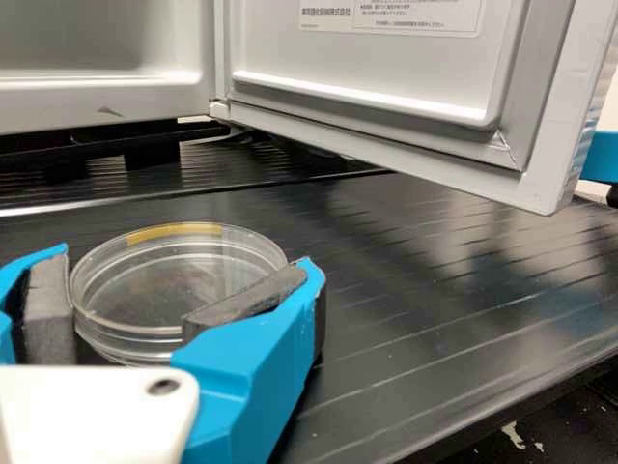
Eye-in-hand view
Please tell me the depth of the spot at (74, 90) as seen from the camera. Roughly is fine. Approximately 35 centimeters
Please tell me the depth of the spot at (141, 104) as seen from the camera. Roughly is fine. Approximately 41 centimeters
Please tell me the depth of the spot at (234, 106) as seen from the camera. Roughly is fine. Approximately 45 centimeters
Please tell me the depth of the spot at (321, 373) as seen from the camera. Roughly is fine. Approximately 17 centimeters
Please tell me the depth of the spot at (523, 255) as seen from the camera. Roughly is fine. Approximately 28 centimeters
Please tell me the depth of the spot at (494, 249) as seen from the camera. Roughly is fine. Approximately 29 centimeters
